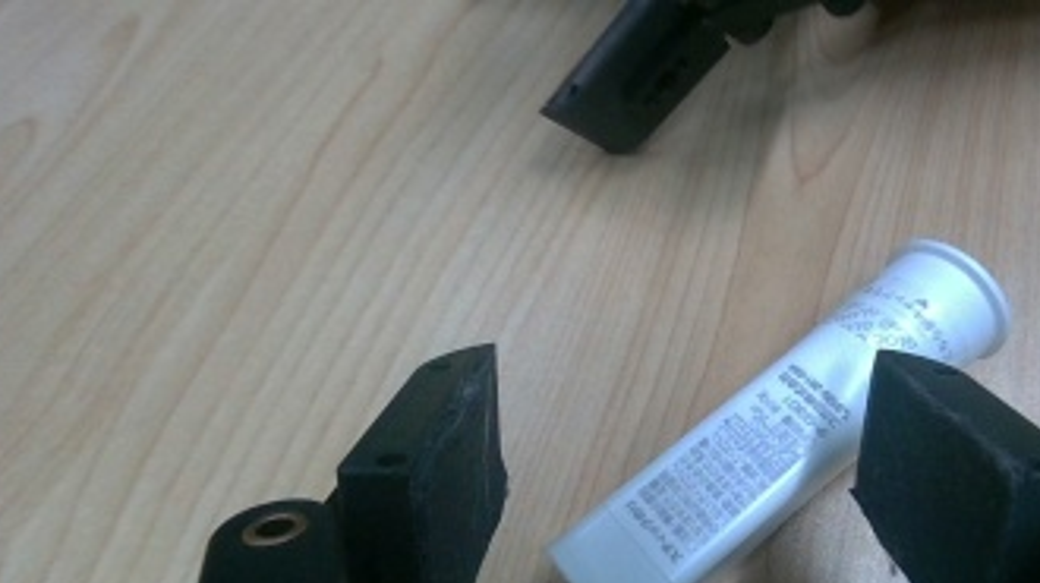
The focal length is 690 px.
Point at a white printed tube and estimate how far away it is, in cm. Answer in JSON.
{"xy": [710, 496], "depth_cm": 10.8}
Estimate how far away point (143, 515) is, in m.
0.135
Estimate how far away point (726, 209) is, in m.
0.164
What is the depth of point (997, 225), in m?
0.156
